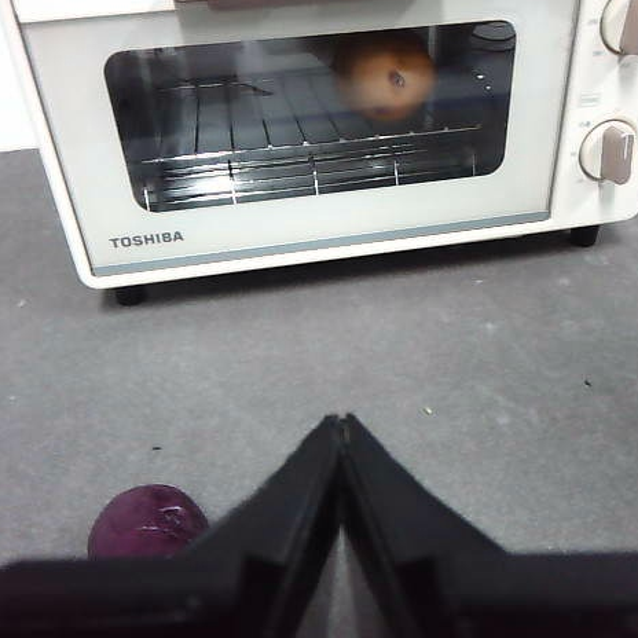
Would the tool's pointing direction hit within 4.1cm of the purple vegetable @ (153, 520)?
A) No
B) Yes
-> A)
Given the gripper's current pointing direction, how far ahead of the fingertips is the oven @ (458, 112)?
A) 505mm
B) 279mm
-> B)
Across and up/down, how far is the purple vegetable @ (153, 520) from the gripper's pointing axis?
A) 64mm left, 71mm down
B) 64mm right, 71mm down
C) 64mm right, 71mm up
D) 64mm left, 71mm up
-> A)
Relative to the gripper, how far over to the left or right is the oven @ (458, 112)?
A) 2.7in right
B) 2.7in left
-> A)
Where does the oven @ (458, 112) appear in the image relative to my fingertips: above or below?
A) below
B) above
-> B)
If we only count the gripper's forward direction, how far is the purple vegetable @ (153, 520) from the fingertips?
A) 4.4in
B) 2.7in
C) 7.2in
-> B)
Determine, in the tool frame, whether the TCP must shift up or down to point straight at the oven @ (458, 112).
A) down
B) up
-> B)
